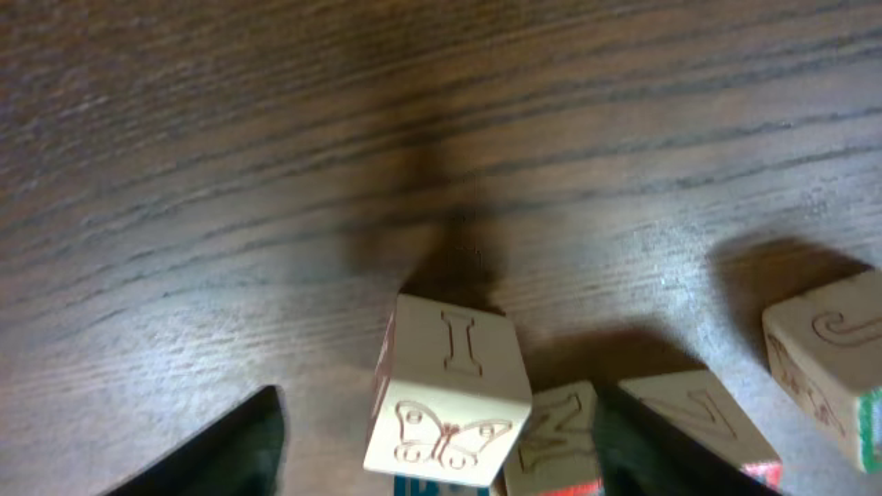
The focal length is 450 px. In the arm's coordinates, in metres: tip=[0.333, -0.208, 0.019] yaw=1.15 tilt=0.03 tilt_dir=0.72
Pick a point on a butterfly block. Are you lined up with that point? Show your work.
Butterfly block: pixel (451, 385)
Spot straight below the gripper: (438, 407)
Error right in the picture ≈ 0.002 m
Error up in the picture ≈ 0.008 m
Picture right, in the arm's axes = (cos(yaw), sin(yaw)) = (cos(1.15), sin(1.15)) = (0.408, 0.913)
Picture up, in the arm's axes = (-sin(yaw), cos(yaw)) = (-0.913, 0.408)
Move = error right * picture right + error up * picture up = 0.002 * (0.408, 0.913) + 0.008 * (-0.913, 0.408) = (-0.006, 0.005) m
Target = tip + move = (0.333, -0.208) + (-0.006, 0.005) = (0.327, -0.203) m
Length of the move = sqrt((-0.006)^2 + 0.005^2) = 0.008 m
Lined up (within 0.02 m)? 0.008 < 0.02, so yes
